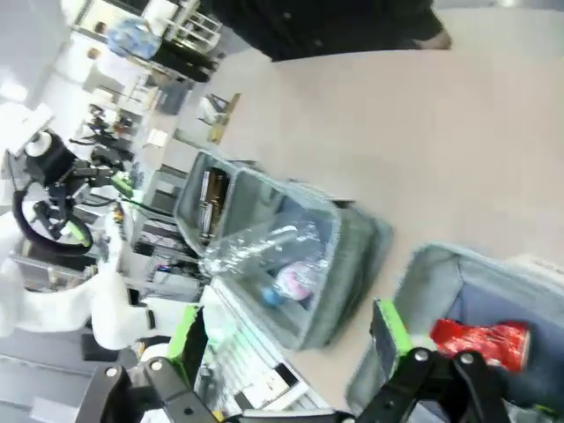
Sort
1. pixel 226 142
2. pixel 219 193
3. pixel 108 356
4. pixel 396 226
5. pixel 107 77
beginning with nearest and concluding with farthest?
pixel 396 226 → pixel 219 193 → pixel 226 142 → pixel 108 356 → pixel 107 77

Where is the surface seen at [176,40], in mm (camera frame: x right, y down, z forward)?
(-1747, -2957, 4478)

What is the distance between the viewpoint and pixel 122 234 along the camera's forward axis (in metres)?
2.309

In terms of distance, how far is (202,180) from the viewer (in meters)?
0.898

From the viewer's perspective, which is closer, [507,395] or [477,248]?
[507,395]

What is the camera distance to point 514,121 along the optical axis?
0.321 metres

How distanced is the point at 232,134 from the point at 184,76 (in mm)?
4466

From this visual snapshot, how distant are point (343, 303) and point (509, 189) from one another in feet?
0.872

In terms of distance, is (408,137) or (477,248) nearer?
(477,248)

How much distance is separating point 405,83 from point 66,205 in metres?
0.558

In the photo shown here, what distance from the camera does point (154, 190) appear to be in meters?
2.074

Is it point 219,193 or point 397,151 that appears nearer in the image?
point 397,151

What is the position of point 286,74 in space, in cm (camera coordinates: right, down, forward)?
(1.2, -37.9, 77.6)

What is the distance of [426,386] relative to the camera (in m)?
0.088

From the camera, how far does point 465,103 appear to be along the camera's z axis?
382 mm

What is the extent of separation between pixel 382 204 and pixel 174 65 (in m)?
4.762

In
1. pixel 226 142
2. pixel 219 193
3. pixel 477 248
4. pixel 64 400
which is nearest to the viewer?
pixel 477 248

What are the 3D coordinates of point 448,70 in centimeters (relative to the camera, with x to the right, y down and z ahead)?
(26.1, -23.2, 41.3)

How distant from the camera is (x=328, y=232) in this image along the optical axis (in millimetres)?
523

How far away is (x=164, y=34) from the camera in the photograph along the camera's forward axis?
422.7cm

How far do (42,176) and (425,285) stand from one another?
51.9 cm

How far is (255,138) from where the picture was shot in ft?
2.654

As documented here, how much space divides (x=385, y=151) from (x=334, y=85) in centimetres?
22.7
